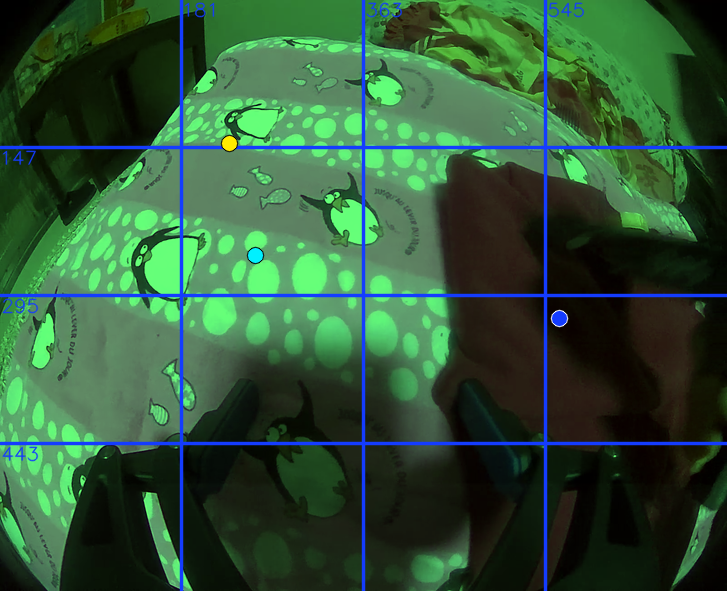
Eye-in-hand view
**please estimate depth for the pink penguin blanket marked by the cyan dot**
Approximately 14.0 cm.

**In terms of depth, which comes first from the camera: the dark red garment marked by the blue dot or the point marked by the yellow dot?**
Going with the dark red garment marked by the blue dot.

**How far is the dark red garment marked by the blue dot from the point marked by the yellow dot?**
About 24.9 cm, straight-line.

